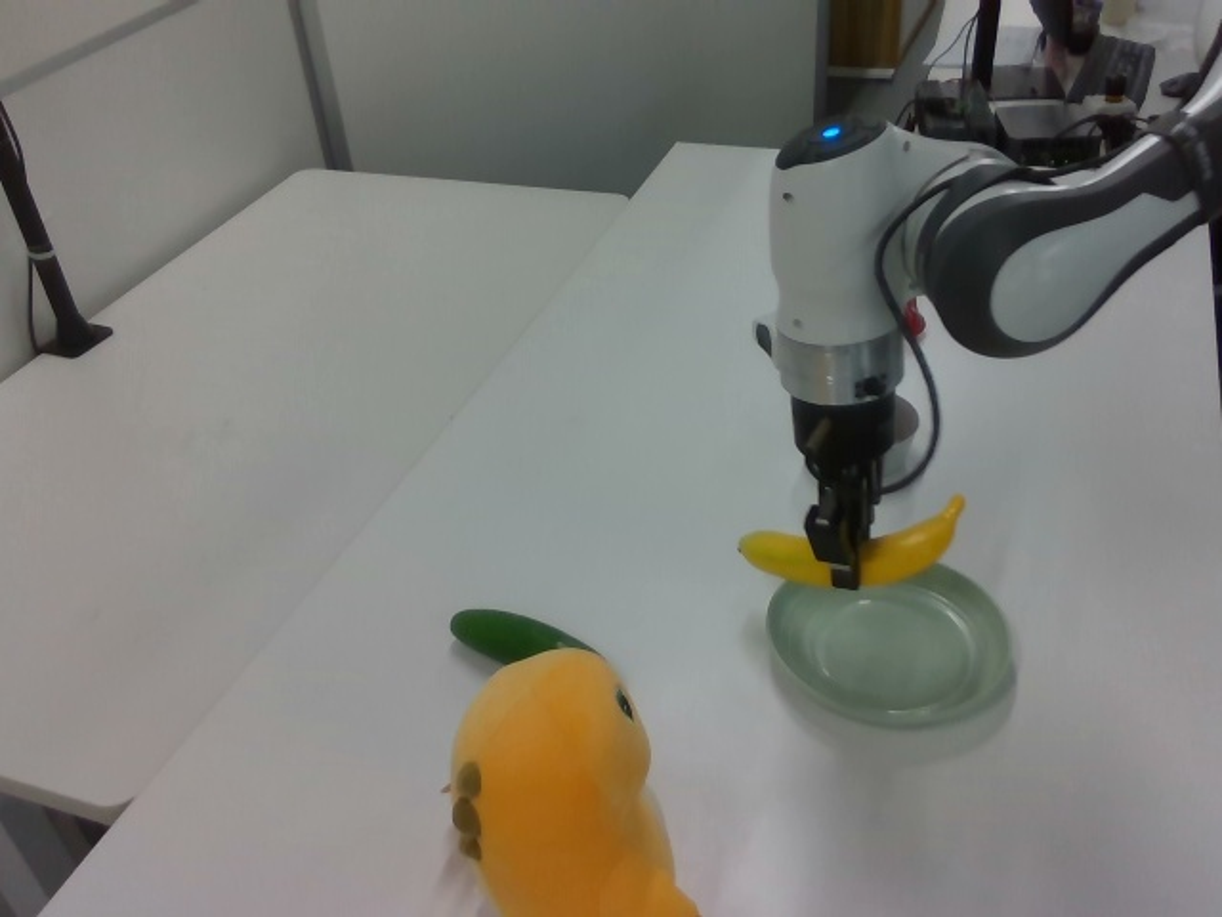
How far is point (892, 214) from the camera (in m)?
0.736
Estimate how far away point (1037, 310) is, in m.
0.671
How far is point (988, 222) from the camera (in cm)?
67.4
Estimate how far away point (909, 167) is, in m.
0.735
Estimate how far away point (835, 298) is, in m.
0.754
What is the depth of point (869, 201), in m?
0.721
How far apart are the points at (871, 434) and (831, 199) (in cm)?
18.1
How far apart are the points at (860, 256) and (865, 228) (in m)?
0.018
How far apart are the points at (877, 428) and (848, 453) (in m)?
0.026
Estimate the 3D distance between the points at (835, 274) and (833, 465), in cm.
15.2
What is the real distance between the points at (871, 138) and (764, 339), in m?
0.191
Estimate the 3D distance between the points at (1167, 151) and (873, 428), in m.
0.256
